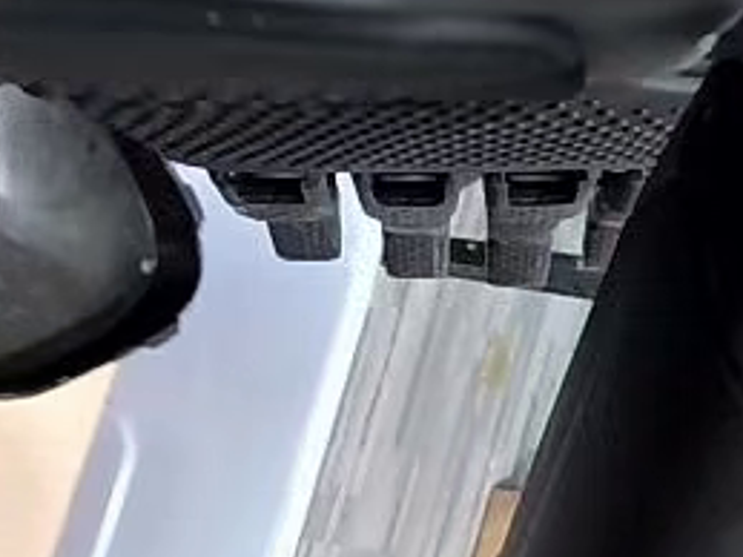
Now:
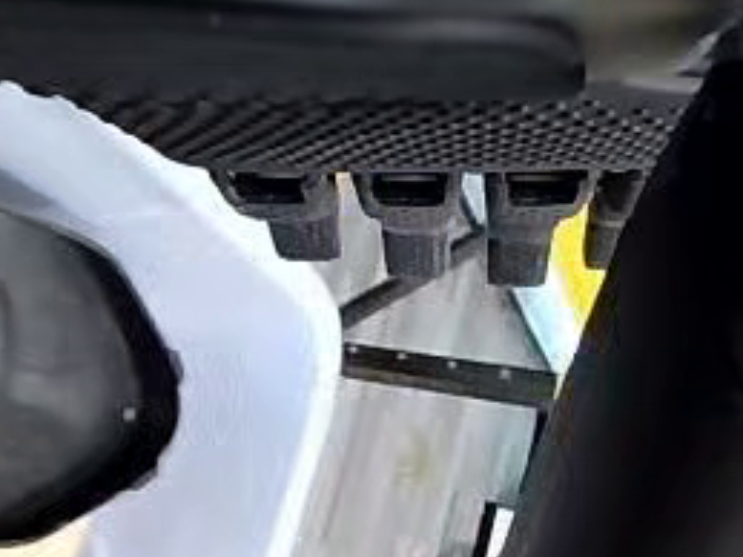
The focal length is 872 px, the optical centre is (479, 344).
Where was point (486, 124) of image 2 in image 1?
on the gripper
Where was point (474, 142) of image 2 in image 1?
on the gripper
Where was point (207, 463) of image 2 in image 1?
[238, 327]
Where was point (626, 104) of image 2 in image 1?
on the gripper
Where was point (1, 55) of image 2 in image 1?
on the gripper
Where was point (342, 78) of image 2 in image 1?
on the gripper
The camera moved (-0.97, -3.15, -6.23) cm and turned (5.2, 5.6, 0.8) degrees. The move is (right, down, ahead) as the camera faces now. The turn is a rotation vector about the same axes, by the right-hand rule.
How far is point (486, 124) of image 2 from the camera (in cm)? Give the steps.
Match in image 1: it moves with the camera, so can't triangulate
Depth ≈ 8.8 cm
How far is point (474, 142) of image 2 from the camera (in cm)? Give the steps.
Match in image 1: it moves with the camera, so can't triangulate
Depth ≈ 9.2 cm
